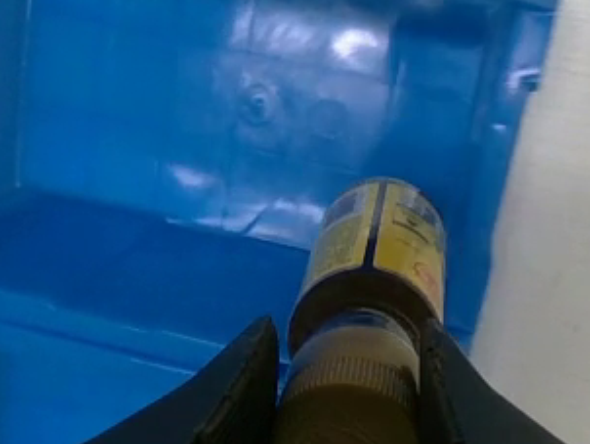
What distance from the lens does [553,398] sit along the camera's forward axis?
1.179 ft

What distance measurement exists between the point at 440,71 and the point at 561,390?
0.163 metres

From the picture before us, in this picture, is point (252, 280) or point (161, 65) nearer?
point (252, 280)

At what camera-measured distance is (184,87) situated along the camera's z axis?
0.355m

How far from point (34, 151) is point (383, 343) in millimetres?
276

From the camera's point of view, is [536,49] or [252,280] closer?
[536,49]

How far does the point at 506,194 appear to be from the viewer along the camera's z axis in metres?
0.340

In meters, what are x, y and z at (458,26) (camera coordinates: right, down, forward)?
(0.070, -0.083, 0.324)

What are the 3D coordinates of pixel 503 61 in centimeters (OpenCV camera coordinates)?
(7.7, -5.9, 27.9)

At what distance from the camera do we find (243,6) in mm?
341

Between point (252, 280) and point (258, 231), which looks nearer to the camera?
point (252, 280)

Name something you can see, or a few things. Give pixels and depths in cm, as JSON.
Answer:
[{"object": "glossy blue bin", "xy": [49, 63], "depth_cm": 36.4}, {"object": "dark-brown bottle", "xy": [379, 259], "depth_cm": 17.5}]

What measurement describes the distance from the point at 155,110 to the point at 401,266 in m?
0.216

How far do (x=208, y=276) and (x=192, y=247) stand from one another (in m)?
0.032

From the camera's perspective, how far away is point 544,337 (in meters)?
0.353

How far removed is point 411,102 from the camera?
0.336 meters

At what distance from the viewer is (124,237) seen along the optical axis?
34.4 cm

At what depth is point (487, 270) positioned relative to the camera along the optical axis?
297 millimetres
